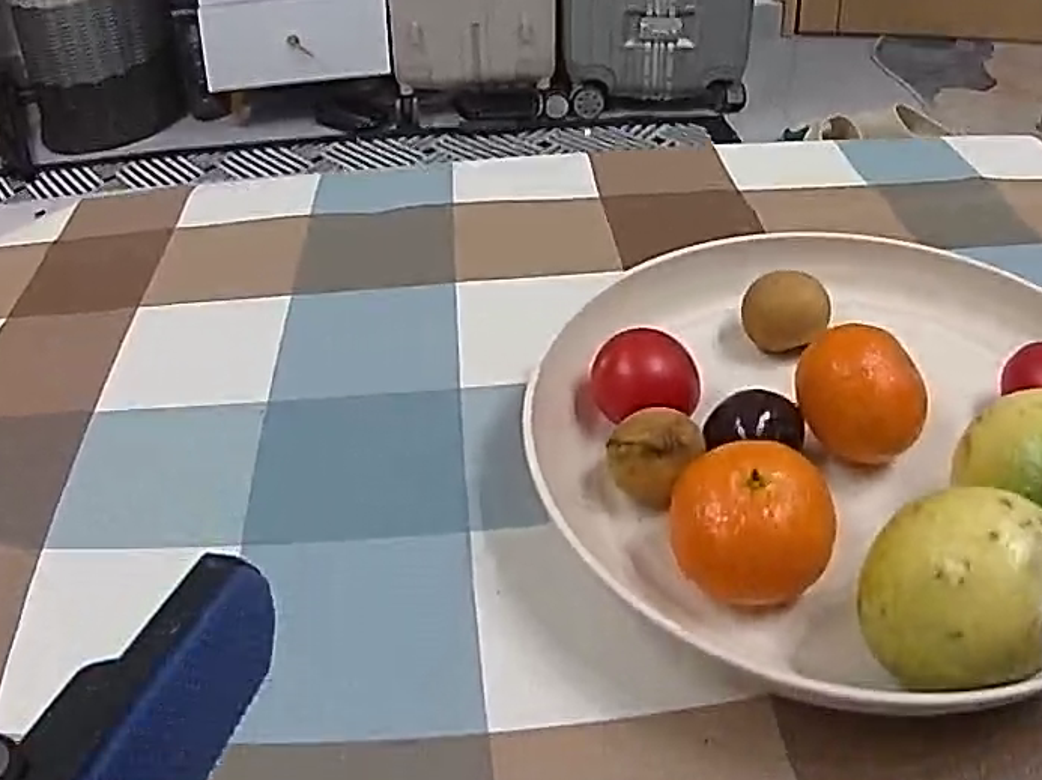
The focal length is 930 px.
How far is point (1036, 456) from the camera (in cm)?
24.6
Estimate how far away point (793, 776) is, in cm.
21.7
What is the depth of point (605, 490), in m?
0.297
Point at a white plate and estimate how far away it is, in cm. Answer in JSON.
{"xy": [961, 316], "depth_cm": 37.6}
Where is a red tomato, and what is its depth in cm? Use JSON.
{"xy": [644, 370], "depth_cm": 30.7}
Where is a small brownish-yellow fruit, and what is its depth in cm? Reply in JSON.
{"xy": [651, 445], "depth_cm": 27.9}
